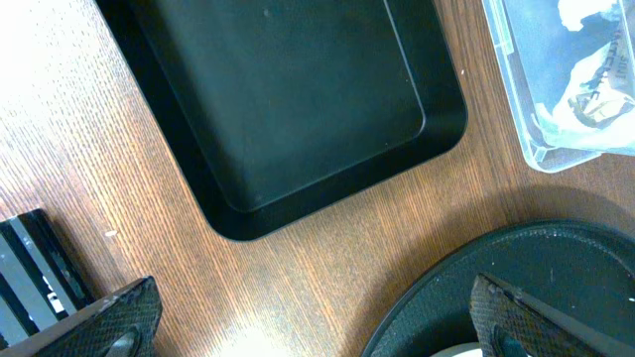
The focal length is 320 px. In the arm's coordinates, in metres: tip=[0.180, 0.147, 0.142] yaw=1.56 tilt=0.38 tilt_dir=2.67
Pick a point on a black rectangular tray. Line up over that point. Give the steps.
Black rectangular tray: pixel (301, 89)
Going straight down, the gripper lands at: (284, 202)
Offset right in the picture ≈ 0.013 m
Offset up in the picture ≈ 0.082 m
Picture right, in the arm's axes = (cos(yaw), sin(yaw)) = (cos(1.56), sin(1.56)) = (0.011, 1.000)
Picture up, in the arm's axes = (-sin(yaw), cos(yaw)) = (-1.000, 0.011)
Move = offset right × picture right + offset up × picture up = 0.013 × (0.011, 1.000) + 0.082 × (-1.000, 0.011) = (-0.082, 0.014) m
Target = tip + move = (0.180, 0.147) + (-0.082, 0.014) = (0.098, 0.161) m
Length of the move = √((-0.082)² + 0.014²) = 0.083 m
Already lined up (within 0.02 m)? 0.083 ≥ 0.02, so no
